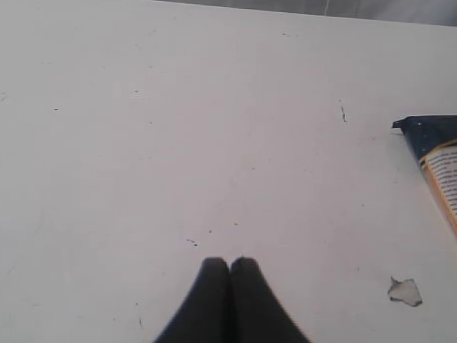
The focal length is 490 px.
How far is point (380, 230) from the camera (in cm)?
35.4
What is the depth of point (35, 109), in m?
0.451
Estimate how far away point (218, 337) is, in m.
0.082
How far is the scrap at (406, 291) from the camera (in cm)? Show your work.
Actual span ≈ 2.0 cm
Opposite edges: (388, 290), (419, 293)
Apparent span = sqrt((419 - 388)^2 + (293 - 290)^2) = 31 px
Distance = focal length * actual span / apparent span = 490 * 2.0 / 31 = 31.6 cm
